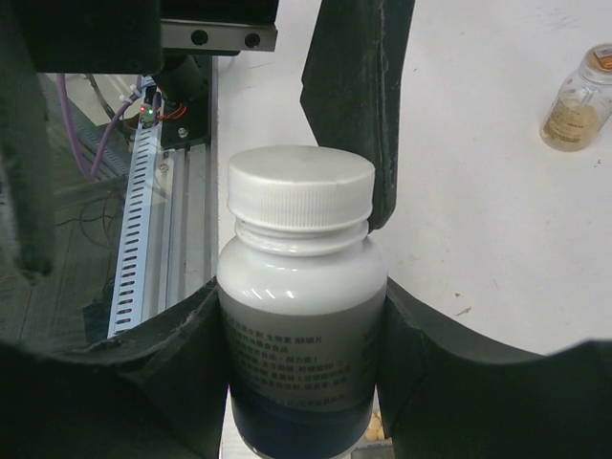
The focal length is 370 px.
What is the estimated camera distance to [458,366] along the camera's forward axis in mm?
59

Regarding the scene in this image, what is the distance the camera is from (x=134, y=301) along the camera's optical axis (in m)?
0.41

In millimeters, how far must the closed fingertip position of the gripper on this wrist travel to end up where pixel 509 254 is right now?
279

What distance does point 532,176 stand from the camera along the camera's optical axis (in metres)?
0.38

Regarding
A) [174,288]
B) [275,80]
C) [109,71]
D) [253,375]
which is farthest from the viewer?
[275,80]

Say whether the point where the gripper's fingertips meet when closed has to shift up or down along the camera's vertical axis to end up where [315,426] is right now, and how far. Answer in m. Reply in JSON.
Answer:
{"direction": "down", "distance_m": 0.038}

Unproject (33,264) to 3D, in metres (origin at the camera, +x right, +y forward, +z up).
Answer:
(-0.057, 0.077, -0.007)

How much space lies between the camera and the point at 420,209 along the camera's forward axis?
39.1 centimetres

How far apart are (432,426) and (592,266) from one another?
0.35 meters

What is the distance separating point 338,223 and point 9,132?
71mm

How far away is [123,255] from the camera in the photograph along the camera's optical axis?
436 millimetres

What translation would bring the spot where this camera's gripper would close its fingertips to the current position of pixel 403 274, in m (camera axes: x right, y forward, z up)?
(0.094, 0.212, -0.024)

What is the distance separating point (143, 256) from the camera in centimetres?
43.0

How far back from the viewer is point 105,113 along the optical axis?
0.80 meters

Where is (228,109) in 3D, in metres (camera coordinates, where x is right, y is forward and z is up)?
(-0.111, 0.518, 0.171)

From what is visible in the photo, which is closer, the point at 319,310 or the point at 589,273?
the point at 319,310

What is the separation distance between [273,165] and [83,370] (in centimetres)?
6.3

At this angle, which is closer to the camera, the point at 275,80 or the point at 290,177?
the point at 290,177

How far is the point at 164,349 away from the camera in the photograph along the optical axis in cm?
7.2

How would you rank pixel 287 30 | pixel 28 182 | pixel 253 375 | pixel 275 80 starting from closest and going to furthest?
1. pixel 28 182
2. pixel 253 375
3. pixel 275 80
4. pixel 287 30

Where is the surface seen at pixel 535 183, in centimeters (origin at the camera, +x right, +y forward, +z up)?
(23.5, 38.0, 5.1)

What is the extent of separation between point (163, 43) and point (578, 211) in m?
0.39

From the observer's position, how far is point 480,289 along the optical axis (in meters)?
0.34

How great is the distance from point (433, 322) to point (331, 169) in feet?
0.15

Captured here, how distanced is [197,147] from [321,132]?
0.40m

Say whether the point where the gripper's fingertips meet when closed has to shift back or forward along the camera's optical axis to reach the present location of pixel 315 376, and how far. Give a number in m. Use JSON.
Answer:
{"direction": "back", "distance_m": 0.051}
